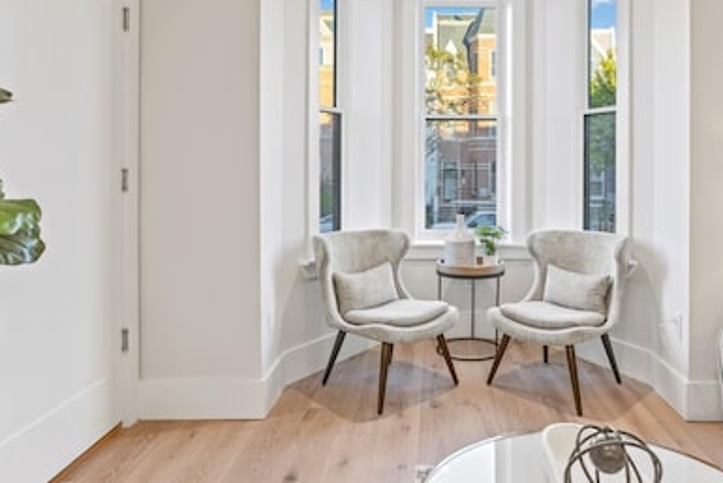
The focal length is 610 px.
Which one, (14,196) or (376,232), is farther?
(376,232)

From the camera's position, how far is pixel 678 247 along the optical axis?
2.97 metres

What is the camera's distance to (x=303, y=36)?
339cm

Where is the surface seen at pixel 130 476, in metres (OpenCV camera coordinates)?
(-0.89, 0.91, 2.57)

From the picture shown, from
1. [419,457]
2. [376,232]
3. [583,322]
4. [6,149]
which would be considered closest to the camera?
[6,149]

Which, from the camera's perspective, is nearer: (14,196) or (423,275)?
(14,196)

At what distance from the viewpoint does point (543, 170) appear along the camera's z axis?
13.3 feet

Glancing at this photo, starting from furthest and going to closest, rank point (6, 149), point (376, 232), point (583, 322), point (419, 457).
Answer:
point (376, 232), point (583, 322), point (419, 457), point (6, 149)

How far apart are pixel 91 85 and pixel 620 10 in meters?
2.85

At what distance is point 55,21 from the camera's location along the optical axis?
2350mm

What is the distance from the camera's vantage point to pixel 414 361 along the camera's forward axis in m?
3.86

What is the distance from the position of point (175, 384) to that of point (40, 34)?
5.47 ft

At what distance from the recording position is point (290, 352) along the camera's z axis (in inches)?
137

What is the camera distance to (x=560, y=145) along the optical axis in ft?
13.2

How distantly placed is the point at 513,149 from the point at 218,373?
2.37 m

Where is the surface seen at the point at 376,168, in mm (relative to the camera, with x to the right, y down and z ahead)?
(108, -502, 4094)

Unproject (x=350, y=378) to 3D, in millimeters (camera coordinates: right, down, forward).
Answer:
(-55, 773, 3600)

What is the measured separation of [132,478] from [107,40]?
1832 millimetres

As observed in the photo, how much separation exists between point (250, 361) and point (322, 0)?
94.4 inches

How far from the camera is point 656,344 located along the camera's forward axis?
10.8 ft

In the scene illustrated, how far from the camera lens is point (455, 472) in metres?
1.66

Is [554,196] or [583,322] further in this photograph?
[554,196]

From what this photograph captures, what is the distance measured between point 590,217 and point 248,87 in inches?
94.9
